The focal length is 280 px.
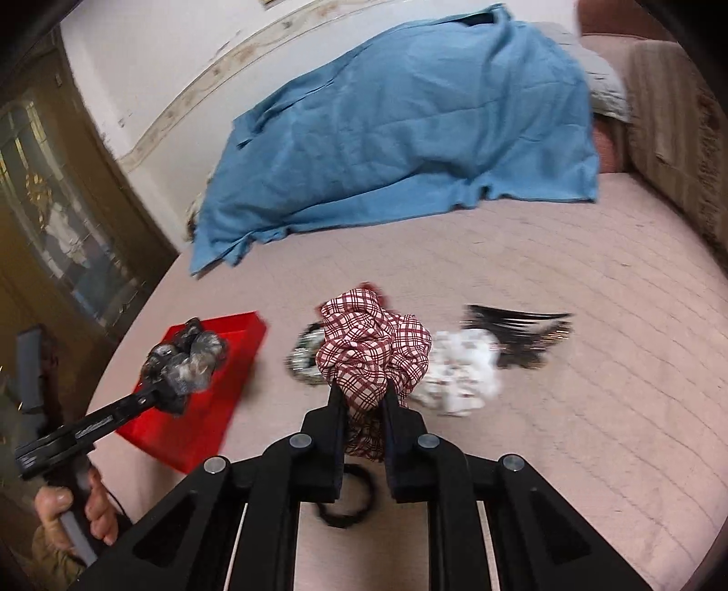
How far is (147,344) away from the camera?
530 millimetres

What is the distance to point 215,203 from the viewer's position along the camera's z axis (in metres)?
0.638

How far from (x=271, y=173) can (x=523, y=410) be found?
616 mm

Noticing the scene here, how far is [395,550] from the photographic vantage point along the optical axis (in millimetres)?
152

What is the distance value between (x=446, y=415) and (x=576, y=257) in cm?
25.7

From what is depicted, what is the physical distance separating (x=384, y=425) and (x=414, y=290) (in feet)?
0.865

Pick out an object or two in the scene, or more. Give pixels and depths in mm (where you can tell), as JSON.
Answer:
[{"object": "black hair clip", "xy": [523, 336], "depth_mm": 207}, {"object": "black ring hair tie", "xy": [350, 500]}, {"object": "pink quilted bed", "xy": [568, 409], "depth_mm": 174}, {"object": "white dotted scrunchie", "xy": [460, 368], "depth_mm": 196}, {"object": "grey scrunchie", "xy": [186, 358], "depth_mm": 207}, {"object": "red plaid scrunchie", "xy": [373, 350], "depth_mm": 120}]

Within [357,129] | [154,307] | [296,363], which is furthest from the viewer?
[154,307]

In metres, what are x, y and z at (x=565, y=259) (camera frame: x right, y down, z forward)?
(0.255, -0.068, 0.271)

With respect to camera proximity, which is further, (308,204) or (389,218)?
(308,204)

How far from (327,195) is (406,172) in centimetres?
16.6

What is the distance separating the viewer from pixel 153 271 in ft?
3.468

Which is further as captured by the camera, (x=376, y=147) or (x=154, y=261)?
(x=154, y=261)

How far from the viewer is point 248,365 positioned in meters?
0.337

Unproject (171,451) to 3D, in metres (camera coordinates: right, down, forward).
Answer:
(-0.256, 0.187, 0.284)

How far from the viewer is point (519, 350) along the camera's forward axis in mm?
204

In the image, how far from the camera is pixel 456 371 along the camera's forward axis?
0.648ft

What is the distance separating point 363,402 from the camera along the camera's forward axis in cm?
10.2
